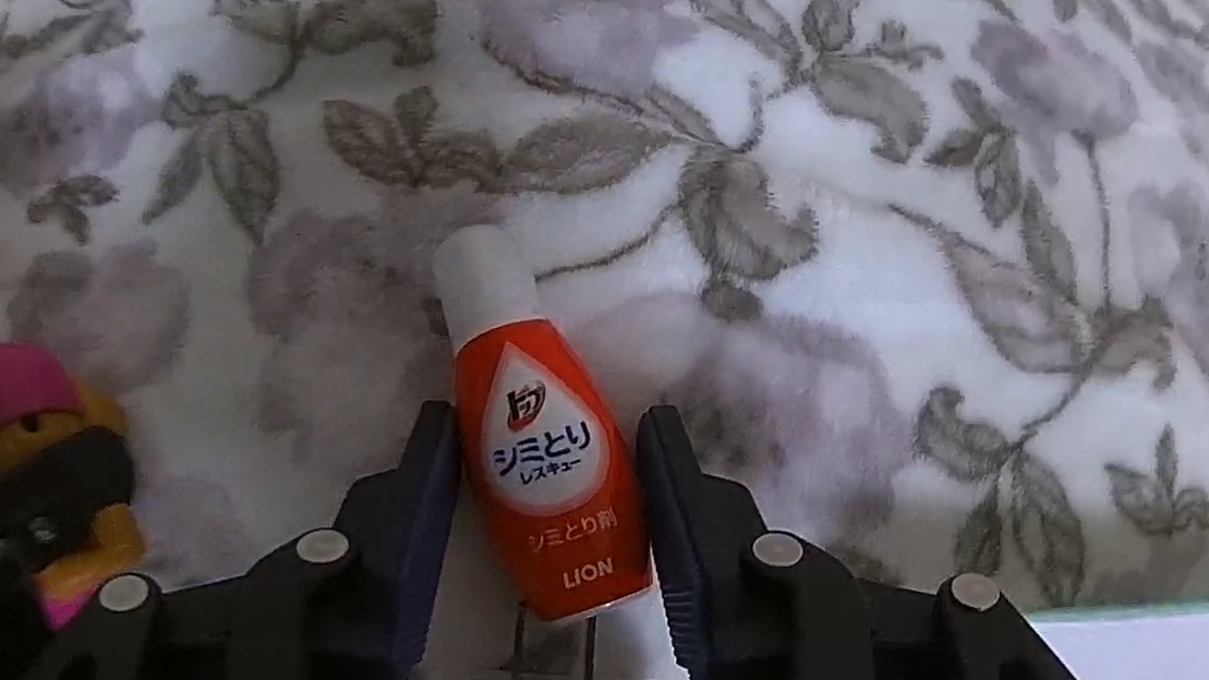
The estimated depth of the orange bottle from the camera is 10.7 centimeters.
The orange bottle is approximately 2.5 centimeters in width.
